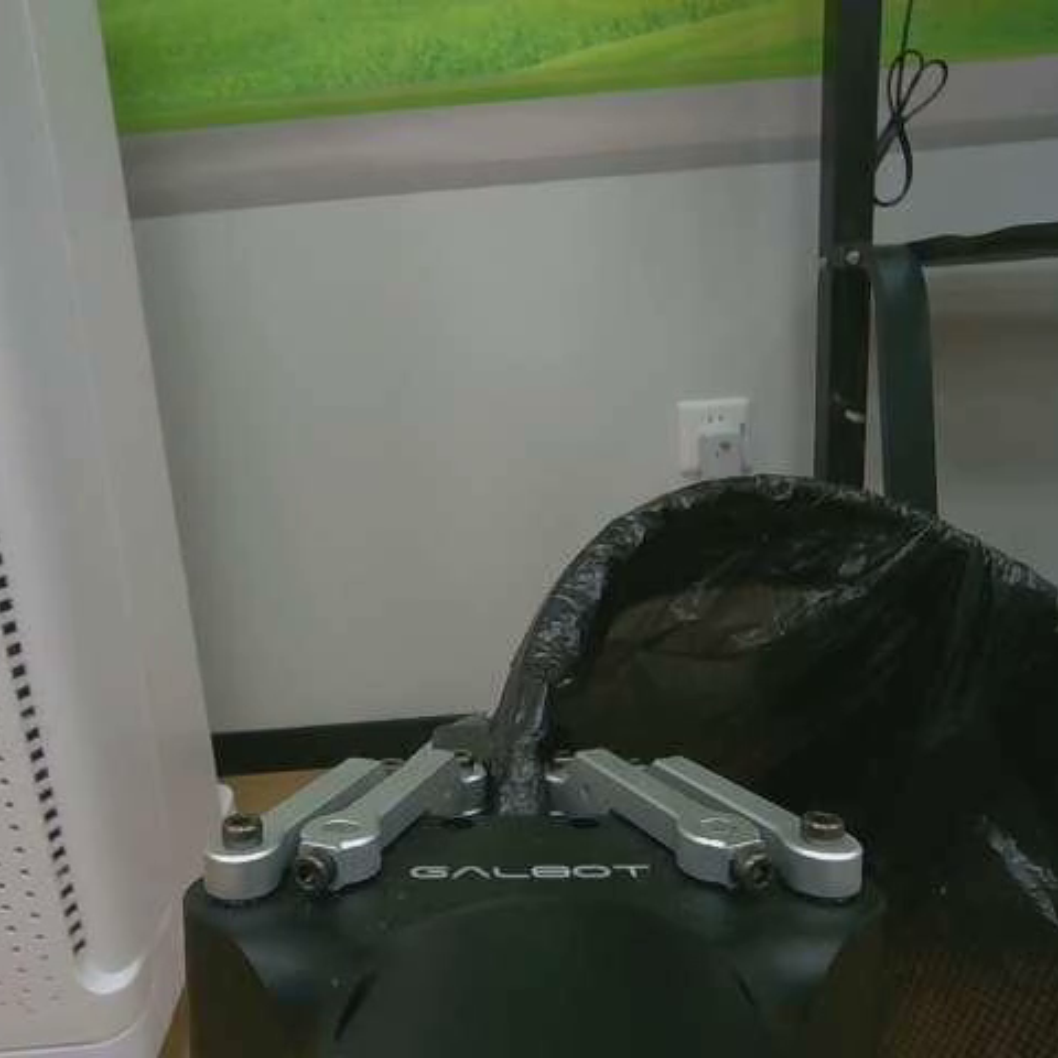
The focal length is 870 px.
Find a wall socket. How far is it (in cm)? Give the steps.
Position in the image: (710, 424)
Opposite edges: (678, 439), (747, 436)
Size in pixels = sqrt((747 - 678)^2 + (439 - 436)^2) = 69 px
Actual size ≈ 7.9 cm
Distance from the camera = focal length * actual size / size in pixels = 870 * 7.9 / 69 = 99.6 cm
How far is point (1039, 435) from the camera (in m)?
1.043
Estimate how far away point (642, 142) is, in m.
0.948
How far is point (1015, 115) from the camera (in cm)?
94.9
